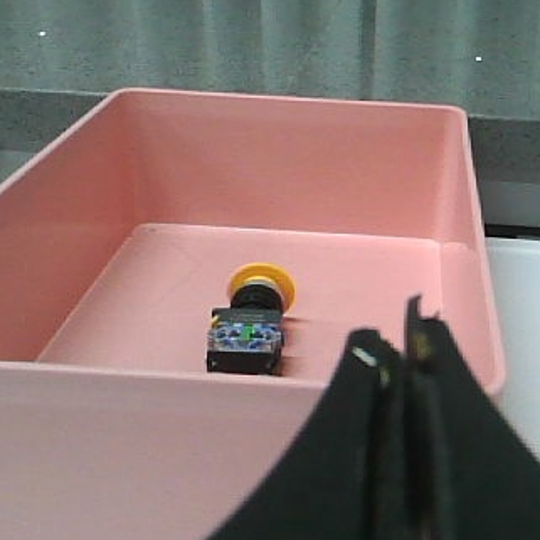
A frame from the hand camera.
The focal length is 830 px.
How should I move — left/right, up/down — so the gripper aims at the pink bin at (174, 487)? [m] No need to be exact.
The offset is 0.08 m to the left and 0.14 m down.
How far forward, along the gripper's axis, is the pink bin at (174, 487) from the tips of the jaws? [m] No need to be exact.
0.14 m.
